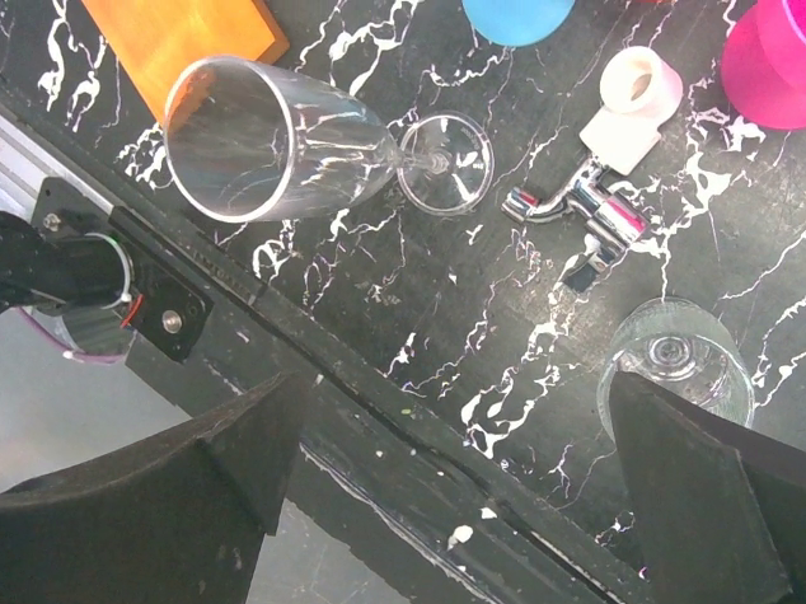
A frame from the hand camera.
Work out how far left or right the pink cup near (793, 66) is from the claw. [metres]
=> Probably 0.116 metres right.
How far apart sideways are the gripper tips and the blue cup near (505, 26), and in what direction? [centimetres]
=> From here, 3.2 centimetres right.
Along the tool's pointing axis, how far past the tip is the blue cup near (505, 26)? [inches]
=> Around 10.8 inches to go.
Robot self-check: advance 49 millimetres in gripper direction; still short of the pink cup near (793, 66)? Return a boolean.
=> True
